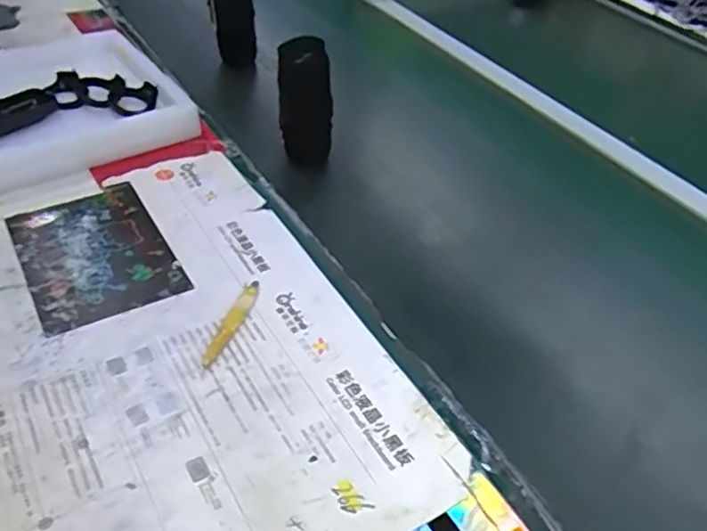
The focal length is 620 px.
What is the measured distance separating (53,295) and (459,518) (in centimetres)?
44.0

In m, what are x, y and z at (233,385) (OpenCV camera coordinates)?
(-0.109, 0.109, 0.566)

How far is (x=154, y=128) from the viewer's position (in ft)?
2.734

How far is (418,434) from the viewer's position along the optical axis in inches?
21.31

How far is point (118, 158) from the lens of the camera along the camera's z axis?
2.658ft

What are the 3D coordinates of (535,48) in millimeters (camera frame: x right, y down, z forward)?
(461, -549, 1580)

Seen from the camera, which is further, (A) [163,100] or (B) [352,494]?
(A) [163,100]

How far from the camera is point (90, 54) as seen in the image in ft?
3.190

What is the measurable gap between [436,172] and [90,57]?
1.859 feet

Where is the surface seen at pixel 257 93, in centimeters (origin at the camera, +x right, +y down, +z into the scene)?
(-16.9, -30.3, 110.5)

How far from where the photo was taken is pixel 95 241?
691 millimetres

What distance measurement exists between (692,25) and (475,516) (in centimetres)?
137.8

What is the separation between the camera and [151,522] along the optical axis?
466 mm

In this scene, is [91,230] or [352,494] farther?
[91,230]

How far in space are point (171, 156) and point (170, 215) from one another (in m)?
0.138

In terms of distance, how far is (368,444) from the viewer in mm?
530

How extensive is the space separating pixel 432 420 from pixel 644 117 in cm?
129.5

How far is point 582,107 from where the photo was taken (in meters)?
1.622

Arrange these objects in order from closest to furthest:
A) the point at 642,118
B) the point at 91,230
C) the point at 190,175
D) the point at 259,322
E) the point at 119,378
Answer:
1. the point at 119,378
2. the point at 259,322
3. the point at 91,230
4. the point at 190,175
5. the point at 642,118

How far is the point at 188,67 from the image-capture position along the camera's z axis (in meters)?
1.093

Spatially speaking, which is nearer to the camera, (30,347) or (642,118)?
(30,347)

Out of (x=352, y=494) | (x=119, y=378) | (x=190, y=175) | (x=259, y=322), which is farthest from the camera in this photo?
(x=190, y=175)

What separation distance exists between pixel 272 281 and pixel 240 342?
0.303ft
